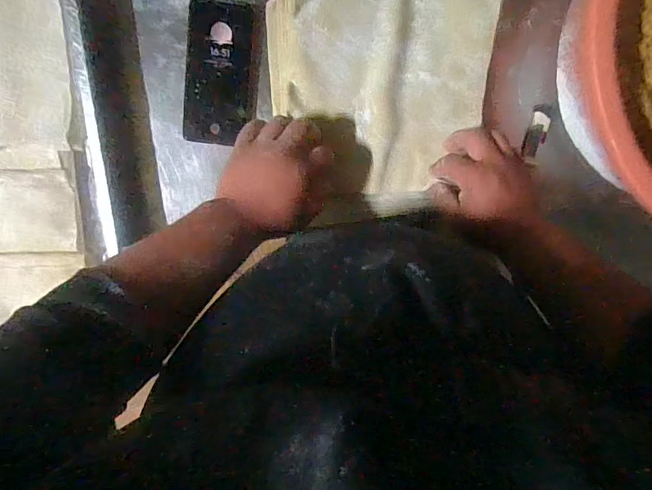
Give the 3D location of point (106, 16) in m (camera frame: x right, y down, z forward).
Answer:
(-0.241, -0.254, 0.478)

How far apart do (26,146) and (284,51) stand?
310 millimetres

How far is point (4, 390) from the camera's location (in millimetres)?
274

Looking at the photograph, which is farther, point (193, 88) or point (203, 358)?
point (193, 88)

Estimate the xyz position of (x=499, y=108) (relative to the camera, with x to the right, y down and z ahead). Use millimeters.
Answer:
(228, -179, 528)

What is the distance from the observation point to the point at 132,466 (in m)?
0.32

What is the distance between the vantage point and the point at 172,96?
504mm

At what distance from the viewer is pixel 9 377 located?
27.8 cm

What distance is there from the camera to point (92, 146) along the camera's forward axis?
0.47 m

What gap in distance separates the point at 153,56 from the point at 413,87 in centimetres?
30.2

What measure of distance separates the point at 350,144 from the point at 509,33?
0.26 metres

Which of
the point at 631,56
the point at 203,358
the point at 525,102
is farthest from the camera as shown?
the point at 525,102

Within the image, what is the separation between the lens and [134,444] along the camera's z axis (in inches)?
12.81

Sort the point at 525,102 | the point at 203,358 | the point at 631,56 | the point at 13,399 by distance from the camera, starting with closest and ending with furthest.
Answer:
1. the point at 13,399
2. the point at 203,358
3. the point at 631,56
4. the point at 525,102

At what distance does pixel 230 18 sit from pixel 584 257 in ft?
1.50

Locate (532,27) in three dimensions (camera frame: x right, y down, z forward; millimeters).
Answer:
(255, -268, 490)

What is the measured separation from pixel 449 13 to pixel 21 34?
47.1cm

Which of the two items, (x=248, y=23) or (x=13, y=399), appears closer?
(x=13, y=399)

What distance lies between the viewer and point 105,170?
0.48m

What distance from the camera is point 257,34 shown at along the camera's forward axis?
1.604 ft

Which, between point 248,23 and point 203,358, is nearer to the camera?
point 203,358

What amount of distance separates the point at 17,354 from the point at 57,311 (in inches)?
1.34

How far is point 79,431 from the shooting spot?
300mm
